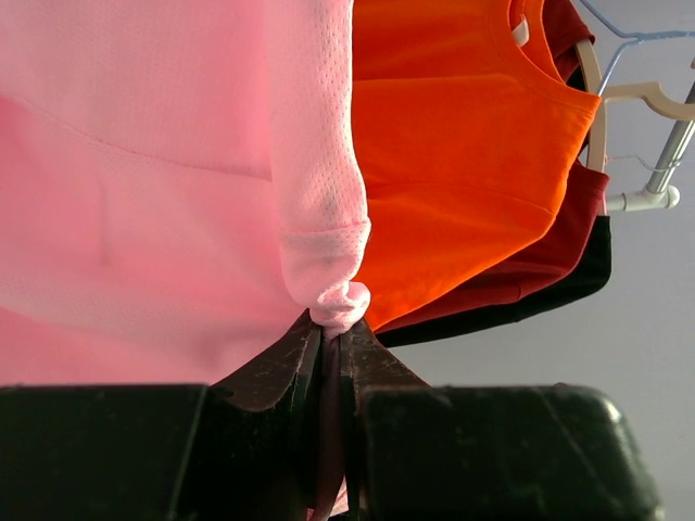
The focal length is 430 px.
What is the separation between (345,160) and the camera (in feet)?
0.37

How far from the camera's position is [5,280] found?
0.17 m

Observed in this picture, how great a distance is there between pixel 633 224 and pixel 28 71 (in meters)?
0.71

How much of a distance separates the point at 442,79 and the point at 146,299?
339 millimetres

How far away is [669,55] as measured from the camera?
44.6 centimetres

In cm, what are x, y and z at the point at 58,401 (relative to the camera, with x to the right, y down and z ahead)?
(-2.3, 1.1, 3.4)

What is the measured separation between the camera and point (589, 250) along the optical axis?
1.551 ft

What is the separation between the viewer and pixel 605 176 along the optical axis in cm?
40.6

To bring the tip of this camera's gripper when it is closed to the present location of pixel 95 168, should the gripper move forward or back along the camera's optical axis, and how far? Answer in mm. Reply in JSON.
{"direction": "forward", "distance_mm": 20}

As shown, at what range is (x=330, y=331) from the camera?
119 millimetres

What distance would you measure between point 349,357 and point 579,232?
1.232 feet

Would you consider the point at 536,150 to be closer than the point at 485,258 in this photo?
No

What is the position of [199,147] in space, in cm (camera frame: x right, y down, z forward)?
(-5.9, -4.7, 16.6)

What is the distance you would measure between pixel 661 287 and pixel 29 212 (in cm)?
74.9

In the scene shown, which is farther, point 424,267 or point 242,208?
point 424,267

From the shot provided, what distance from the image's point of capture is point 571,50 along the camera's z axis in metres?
0.47

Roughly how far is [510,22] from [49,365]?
0.46m

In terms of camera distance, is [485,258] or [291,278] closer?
[291,278]

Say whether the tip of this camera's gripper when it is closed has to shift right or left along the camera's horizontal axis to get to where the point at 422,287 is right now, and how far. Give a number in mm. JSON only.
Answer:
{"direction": "right", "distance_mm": 59}

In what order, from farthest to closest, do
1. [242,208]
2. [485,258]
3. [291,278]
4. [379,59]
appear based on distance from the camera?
[379,59]
[485,258]
[242,208]
[291,278]

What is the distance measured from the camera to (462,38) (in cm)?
41.9

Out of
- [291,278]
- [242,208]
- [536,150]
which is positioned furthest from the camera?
[536,150]

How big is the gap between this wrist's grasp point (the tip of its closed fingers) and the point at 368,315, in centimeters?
16.5

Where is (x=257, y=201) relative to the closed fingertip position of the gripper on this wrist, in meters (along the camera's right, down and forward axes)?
(-0.031, -0.042, 0.017)

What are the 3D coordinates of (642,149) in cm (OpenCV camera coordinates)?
(37.1, -14.9, 53.4)

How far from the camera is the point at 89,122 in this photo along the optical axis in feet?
0.55

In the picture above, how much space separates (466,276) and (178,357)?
216mm
